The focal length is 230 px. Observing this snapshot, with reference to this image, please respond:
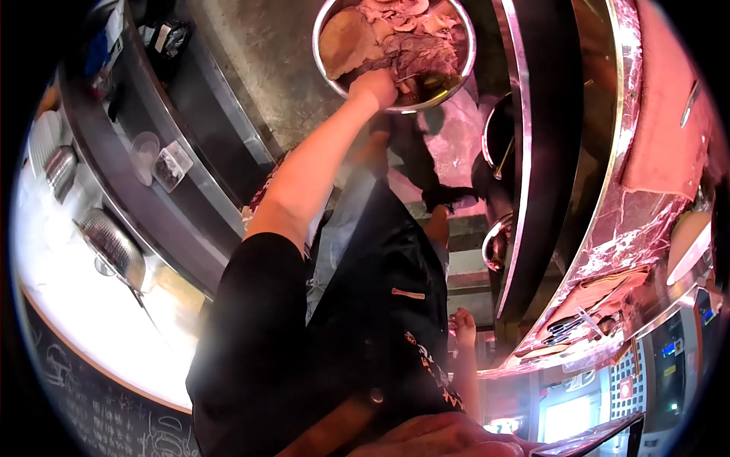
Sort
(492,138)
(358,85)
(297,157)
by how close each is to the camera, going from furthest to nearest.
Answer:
1. (492,138)
2. (358,85)
3. (297,157)

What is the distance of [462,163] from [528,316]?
0.75 metres

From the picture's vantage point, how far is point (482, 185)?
3.362 ft

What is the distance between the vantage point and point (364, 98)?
0.35 meters

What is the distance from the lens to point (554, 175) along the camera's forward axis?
37.7cm

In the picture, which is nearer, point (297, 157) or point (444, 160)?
point (297, 157)

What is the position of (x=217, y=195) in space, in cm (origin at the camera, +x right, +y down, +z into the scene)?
(-56.7, -14.0, 71.5)

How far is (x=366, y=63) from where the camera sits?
455 millimetres

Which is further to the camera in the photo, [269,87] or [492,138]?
[269,87]

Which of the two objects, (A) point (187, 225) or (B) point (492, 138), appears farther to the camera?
(A) point (187, 225)

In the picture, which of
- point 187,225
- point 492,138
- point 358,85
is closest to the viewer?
point 358,85

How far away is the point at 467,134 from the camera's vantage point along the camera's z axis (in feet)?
2.81

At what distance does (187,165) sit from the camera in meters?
0.58

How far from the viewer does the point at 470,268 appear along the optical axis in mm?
1560

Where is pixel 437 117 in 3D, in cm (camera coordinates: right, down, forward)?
(27.2, -48.7, 87.1)

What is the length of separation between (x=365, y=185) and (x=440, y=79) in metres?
0.34

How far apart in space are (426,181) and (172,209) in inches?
48.14

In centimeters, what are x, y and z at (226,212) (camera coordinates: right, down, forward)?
(-54.4, -8.0, 75.2)

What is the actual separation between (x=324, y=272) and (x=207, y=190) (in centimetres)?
59.8

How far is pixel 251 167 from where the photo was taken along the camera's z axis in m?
1.01

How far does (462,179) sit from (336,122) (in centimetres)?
86.3

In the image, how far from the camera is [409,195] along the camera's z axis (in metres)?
1.21

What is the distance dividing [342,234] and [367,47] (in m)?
0.46
